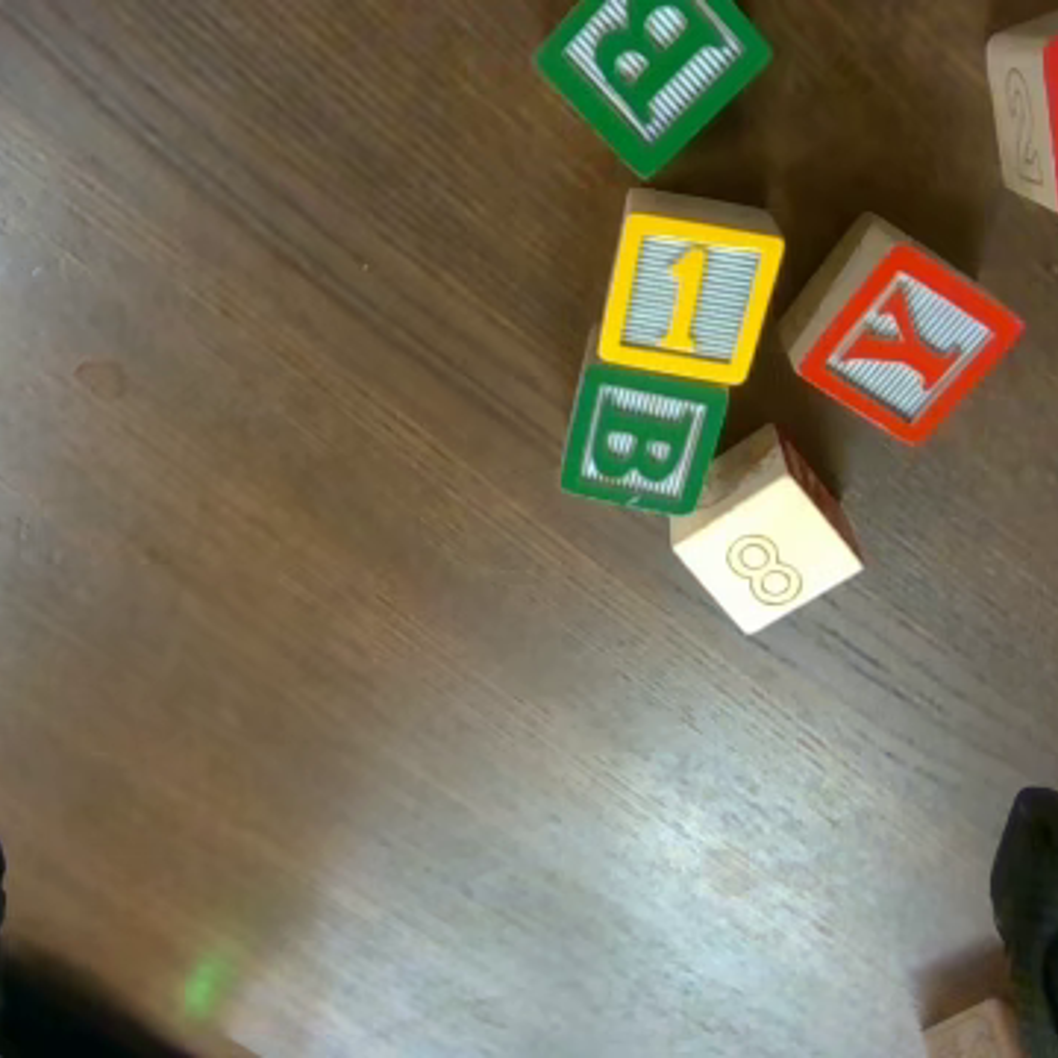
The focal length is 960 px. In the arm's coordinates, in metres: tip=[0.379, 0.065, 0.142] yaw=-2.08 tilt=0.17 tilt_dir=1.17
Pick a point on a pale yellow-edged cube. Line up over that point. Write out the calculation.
Pale yellow-edged cube: pixel (765, 545)
Spot straight below the gripper: (562, 431)
Gap right in the picture ≈ 0.046 m
Gap up in the picture ≈ -0.023 m
Picture right, in the arm's axes = (cos(yaw), sin(yaw)) = (cos(-2.08), sin(-2.08)) = (-0.487, -0.873)
Picture up, in the arm's axes = (-sin(yaw), cos(yaw)) = (0.873, -0.487)
Move = gap right · picture right + gap up · picture up = 0.046 · (-0.487, -0.873) + (-0.023) · (0.873, -0.487) = (-0.042, -0.029) m
Target = tip + move = (0.379, 0.065) + (-0.042, -0.029) = (0.337, 0.036) m
Distance to move = √((-0.042)² + (-0.029)²) = 0.051 m
Lined up before moving (within 0.02 m)? 0.051 ≥ 0.02, so no
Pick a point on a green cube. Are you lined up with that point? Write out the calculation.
Green cube: pixel (648, 415)
Spot straight below the gripper: (562, 431)
Gap right in the picture ≈ 0.018 m
Gap up in the picture ≈ 0.005 m
Picture right, in the arm's axes = (cos(yaw), sin(yaw)) = (cos(-2.08), sin(-2.08)) = (-0.487, -0.873)
Picture up, in the arm's axes = (-sin(yaw), cos(yaw)) = (0.873, -0.487)
Move = gap right · picture right + gap up · picture up = 0.018 · (-0.487, -0.873) + 0.005 · (0.873, -0.487) = (-0.004, -0.018) m
Target = tip + move = (0.379, 0.065) + (-0.004, -0.018) = (0.375, 0.047) m
Distance to move = √((-0.004)² + (-0.018)²) = 0.018 m
Lined up (within 0.02 m)? 0.018 < 0.02, so yes
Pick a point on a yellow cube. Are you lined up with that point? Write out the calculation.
Yellow cube: pixel (697, 248)
Spot straight below the gripper: (562, 431)
Gap right in the picture ≈ 0.024 m
Gap up in the picture ≈ 0.040 m
Picture right, in the arm's axes = (cos(yaw), sin(yaw)) = (cos(-2.08), sin(-2.08)) = (-0.487, -0.873)
Picture up, in the arm's axes = (-sin(yaw), cos(yaw)) = (0.873, -0.487)
Move = gap right · picture right + gap up · picture up = 0.024 · (-0.487, -0.873) + 0.040 · (0.873, -0.487) = (0.023, -0.040) m
Target = tip + move = (0.379, 0.065) + (0.023, -0.040) = (0.402, 0.025) m
Distance to move = √(0.023² + (-0.040)²) = 0.046 m
Lined up (within 0.02 m)? 0.046 ≥ 0.02, so no
